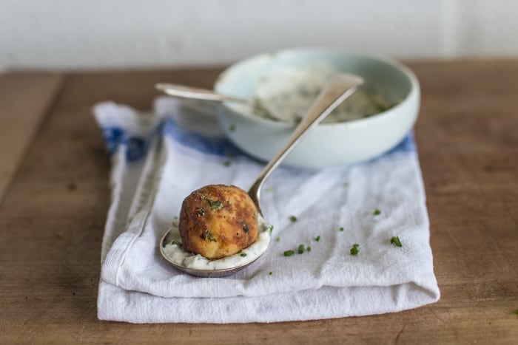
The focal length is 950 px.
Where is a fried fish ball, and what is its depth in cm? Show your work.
Pixel: (217, 221)
Endpoints: (180, 231), (257, 211)
Size in pixels = √((257 - 180)² + (231 - 211)²) = 80 px
True size ≈ 3.8 cm
Depth = focal length × true size / size in pixels = 950 × 3.8 / 80 = 45.1 cm
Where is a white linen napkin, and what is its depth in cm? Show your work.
Pixel: (289, 192)
Endpoints: (112, 207), (431, 254)
Size in pixels = √((431 - 112)² + (254 - 207)²) = 322 px
True size ≈ 16.5 cm
Depth = focal length × true size / size in pixels = 950 × 16.5 / 322 = 48.7 cm
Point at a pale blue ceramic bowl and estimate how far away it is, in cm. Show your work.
Pixel: (324, 134)
Endpoints: (217, 109), (417, 109)
Size in pixels = 417 - 217 = 200 px
True size ≈ 11.3 cm
Depth = focal length × true size / size in pixels = 950 × 11.3 / 200 = 53.7 cm
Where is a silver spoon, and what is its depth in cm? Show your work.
Pixel: (299, 133)
Endpoints: (192, 275), (349, 75)
Size in pixels = √((349 - 192)² + (275 - 75)²) = 254 px
True size ≈ 14.2 cm
Depth = focal length × true size / size in pixels = 950 × 14.2 / 254 = 53.1 cm
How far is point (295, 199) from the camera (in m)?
0.51
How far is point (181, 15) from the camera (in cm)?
75.2
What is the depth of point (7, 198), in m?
0.54
